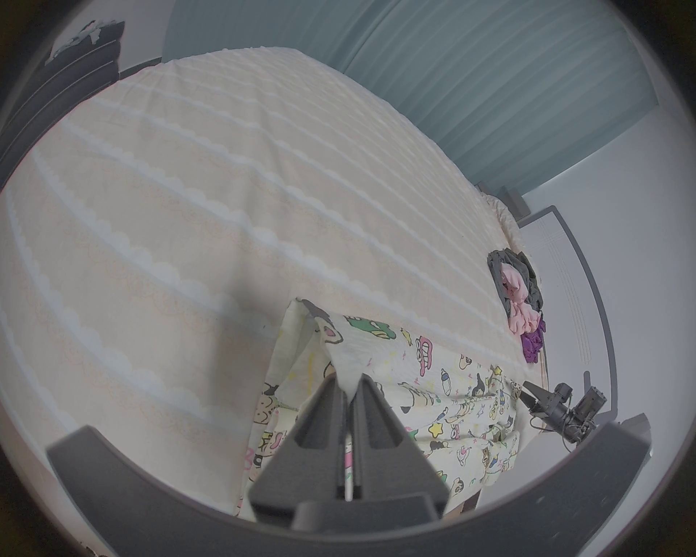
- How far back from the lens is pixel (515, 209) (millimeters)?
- Estimated at 1179 mm.
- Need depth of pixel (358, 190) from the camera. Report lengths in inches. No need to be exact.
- Roughly 11 in.
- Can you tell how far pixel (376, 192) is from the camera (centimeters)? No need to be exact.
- Roughly 31 cm from the viewpoint.
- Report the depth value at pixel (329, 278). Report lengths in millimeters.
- It's roughly 194 mm from the lens.
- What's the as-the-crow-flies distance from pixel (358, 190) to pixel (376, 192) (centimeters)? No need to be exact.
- Straight line: 4 cm.
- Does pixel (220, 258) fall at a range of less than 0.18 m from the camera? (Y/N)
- Y
